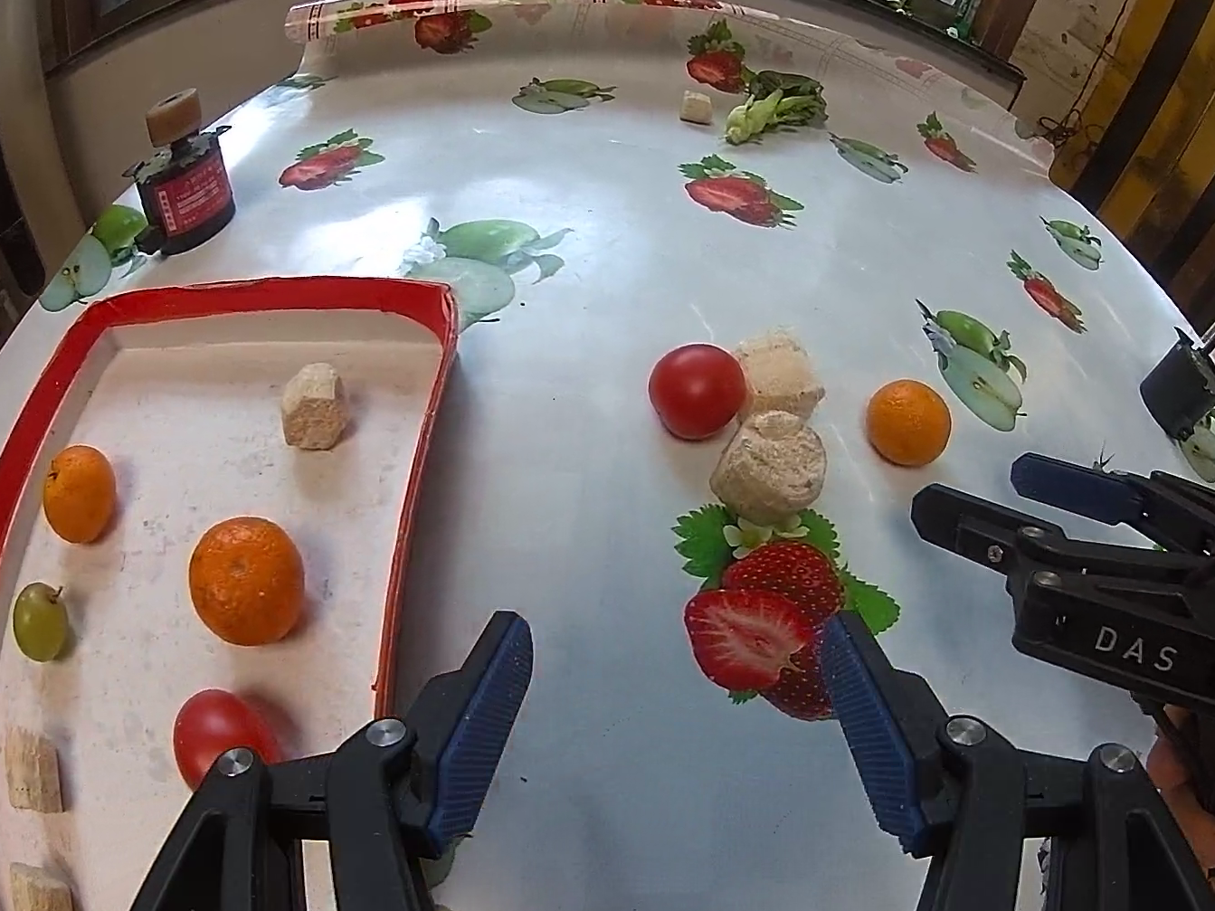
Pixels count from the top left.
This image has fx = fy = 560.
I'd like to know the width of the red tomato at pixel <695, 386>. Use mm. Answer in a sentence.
The width of the red tomato at pixel <695, 386> is 33 mm.

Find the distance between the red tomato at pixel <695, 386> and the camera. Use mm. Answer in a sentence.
By my estimate, the red tomato at pixel <695, 386> is 183 mm from the camera.

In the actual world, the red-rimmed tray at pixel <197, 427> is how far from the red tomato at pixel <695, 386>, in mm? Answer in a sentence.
In the real scene, the red-rimmed tray at pixel <197, 427> and the red tomato at pixel <695, 386> are separated by 193 mm, point to point.

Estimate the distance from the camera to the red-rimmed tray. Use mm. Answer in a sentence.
The depth at the red-rimmed tray is 156 mm.

